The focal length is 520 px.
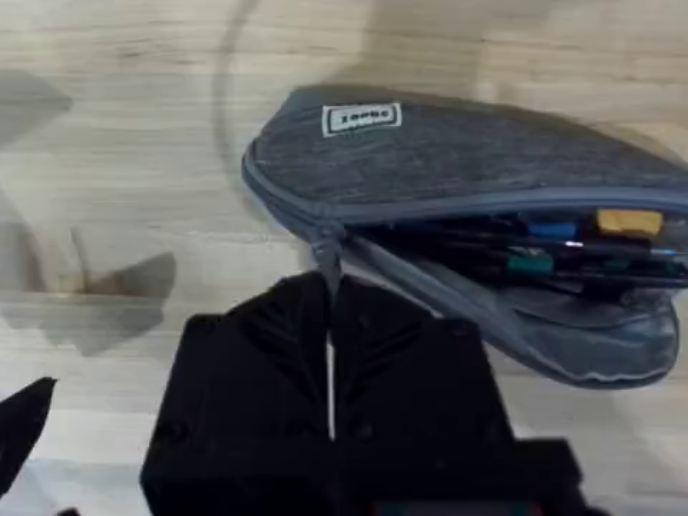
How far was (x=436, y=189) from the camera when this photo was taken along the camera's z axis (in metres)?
0.219

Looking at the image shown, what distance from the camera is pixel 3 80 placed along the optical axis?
28.7 cm

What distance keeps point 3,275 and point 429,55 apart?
0.966ft

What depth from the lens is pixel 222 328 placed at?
0.136 meters

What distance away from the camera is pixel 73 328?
1.123ft

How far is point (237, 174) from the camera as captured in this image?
11.87 inches

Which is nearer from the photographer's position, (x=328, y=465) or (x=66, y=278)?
(x=328, y=465)

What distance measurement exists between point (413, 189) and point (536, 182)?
5.0cm

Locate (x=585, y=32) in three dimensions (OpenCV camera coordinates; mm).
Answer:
(123, -115, 269)

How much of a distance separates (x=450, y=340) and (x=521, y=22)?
20.4 centimetres

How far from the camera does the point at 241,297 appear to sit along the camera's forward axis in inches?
12.97

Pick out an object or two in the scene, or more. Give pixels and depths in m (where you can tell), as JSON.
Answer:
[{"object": "bag", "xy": [479, 215]}, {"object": "pens", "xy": [565, 250], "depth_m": 0.268}]

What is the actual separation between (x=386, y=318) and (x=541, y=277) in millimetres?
161

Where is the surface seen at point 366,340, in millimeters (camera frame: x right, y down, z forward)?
(6, 22, 138)

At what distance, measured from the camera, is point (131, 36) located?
0.277 m

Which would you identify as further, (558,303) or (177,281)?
(177,281)

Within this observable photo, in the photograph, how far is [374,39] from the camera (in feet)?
0.896

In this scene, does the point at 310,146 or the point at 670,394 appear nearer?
the point at 310,146
